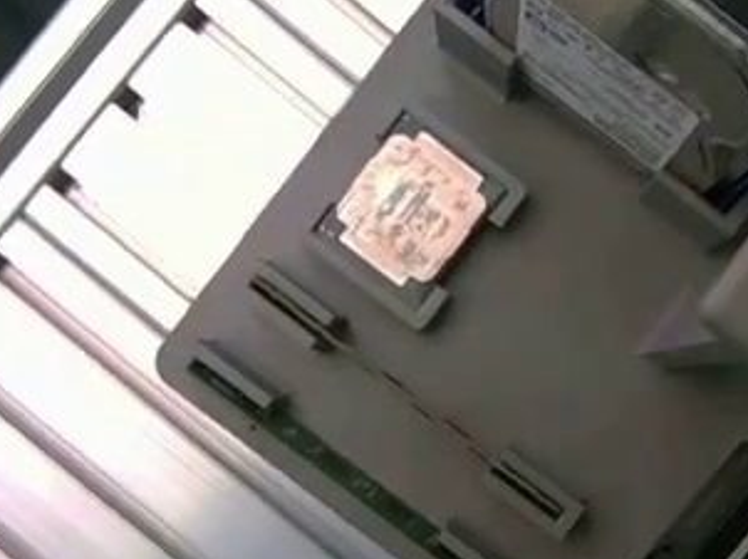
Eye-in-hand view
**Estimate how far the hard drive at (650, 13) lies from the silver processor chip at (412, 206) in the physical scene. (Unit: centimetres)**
14

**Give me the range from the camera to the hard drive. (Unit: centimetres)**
23

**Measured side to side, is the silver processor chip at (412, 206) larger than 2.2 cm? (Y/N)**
Y

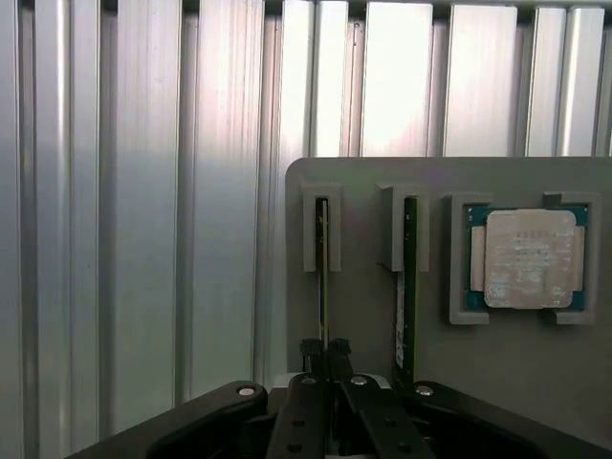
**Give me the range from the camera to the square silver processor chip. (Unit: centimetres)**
16

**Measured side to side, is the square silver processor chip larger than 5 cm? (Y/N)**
N

